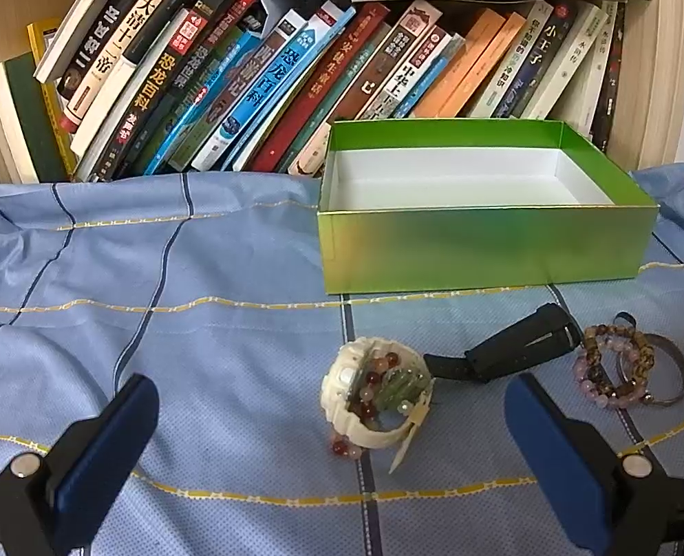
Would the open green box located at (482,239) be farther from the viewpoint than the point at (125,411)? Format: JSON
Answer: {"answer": true}
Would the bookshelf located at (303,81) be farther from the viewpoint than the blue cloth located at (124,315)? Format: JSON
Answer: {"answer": true}
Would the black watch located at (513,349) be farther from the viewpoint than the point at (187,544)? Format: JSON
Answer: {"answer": true}
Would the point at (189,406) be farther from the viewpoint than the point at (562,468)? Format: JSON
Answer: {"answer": true}
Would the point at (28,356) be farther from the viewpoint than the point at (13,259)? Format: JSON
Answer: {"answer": false}
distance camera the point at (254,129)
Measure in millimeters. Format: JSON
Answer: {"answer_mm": 448}
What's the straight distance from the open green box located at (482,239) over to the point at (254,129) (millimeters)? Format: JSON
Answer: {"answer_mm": 289}
